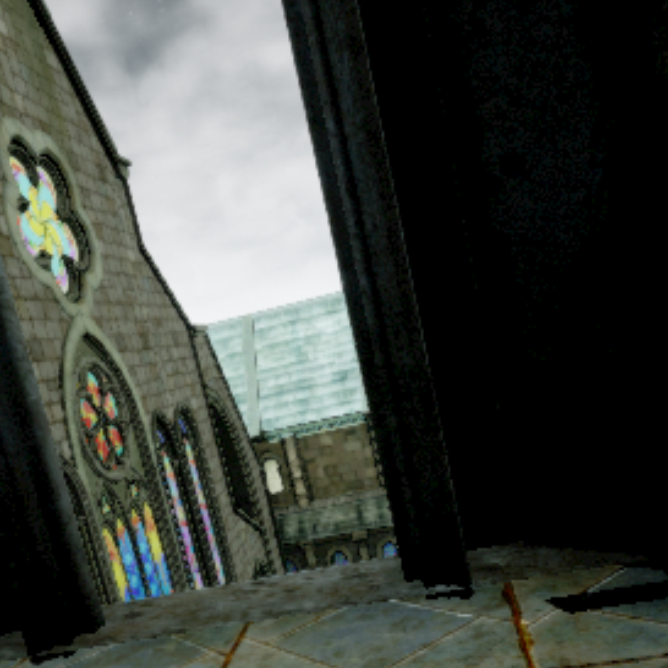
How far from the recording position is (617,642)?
2.59 meters

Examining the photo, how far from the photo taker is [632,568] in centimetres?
325

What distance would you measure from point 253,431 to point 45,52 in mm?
21147

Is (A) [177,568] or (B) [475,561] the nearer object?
(B) [475,561]

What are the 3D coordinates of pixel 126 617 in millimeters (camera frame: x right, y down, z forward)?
(-1087, 1483, 3814)

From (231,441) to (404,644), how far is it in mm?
26615

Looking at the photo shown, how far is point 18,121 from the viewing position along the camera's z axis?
1809 cm

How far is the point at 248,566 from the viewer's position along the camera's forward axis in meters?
26.9

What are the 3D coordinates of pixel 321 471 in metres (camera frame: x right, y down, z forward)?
(-0.66, 6.98, 38.28)

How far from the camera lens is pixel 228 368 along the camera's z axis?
1619 inches

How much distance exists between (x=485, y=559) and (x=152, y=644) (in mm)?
1634

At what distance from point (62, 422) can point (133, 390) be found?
13.8 ft

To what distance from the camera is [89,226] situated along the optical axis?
20.5 metres

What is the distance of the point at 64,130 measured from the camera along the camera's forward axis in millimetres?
20651

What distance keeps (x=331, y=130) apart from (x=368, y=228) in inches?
16.0

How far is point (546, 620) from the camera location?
2890 millimetres

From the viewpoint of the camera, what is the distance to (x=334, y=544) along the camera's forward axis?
3714 cm

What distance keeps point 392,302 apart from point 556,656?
153 cm

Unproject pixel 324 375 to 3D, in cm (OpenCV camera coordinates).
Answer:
(-58, 235, 3941)
